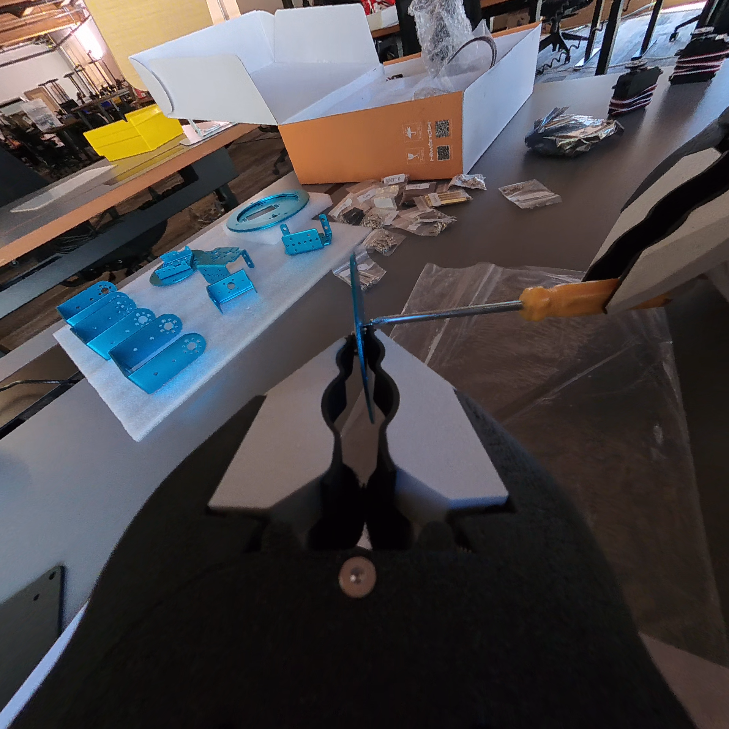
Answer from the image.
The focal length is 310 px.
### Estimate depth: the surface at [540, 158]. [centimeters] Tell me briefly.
The camera is separated from the surface at [540, 158] by 37.4cm.

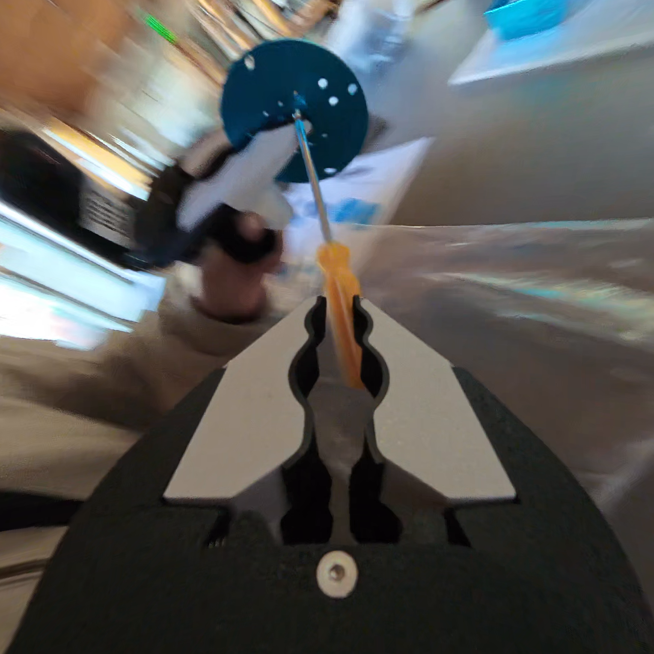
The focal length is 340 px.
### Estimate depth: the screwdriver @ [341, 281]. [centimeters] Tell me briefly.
The camera is separated from the screwdriver @ [341, 281] by 15.0cm.

